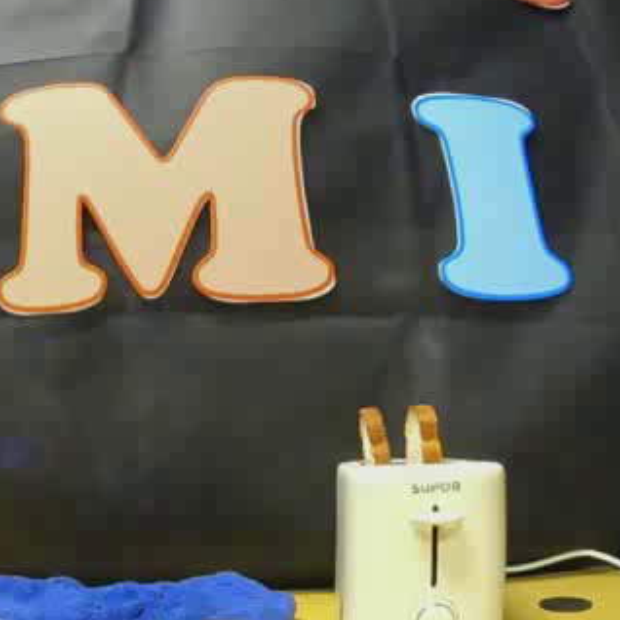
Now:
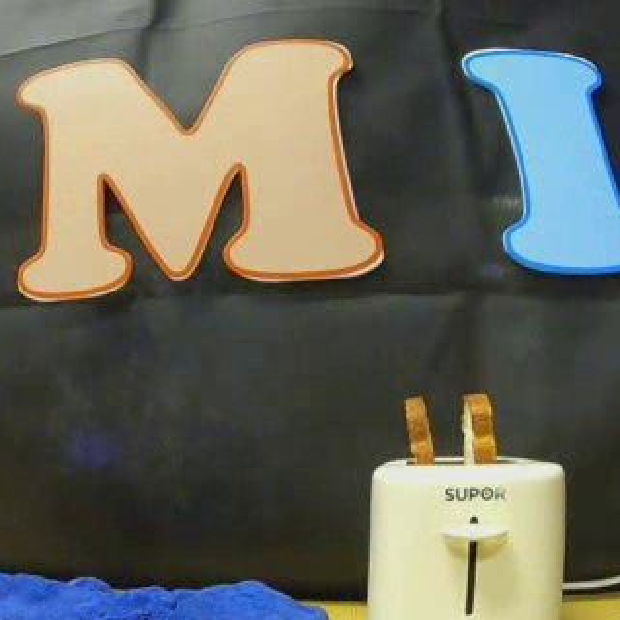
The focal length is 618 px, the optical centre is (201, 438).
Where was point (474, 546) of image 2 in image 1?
[436, 530]
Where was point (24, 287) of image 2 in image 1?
[2, 300]
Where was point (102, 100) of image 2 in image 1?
[82, 124]
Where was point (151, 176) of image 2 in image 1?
[127, 200]
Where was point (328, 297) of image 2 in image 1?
[284, 317]
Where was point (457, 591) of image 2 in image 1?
[423, 568]
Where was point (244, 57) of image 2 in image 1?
[217, 91]
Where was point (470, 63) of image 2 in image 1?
[420, 106]
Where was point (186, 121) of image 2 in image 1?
[161, 150]
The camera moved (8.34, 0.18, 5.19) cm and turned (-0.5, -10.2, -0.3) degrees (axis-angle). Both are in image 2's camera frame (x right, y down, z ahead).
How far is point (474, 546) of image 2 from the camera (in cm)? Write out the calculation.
Match in image 1: (436, 530)
Lens distortion: too large to triangulate
Depth by eye: about 34.5 cm
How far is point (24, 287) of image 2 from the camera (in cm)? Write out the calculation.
Match in image 1: (2, 300)
Lens distortion: too large to triangulate
Depth by eye: about 64.7 cm
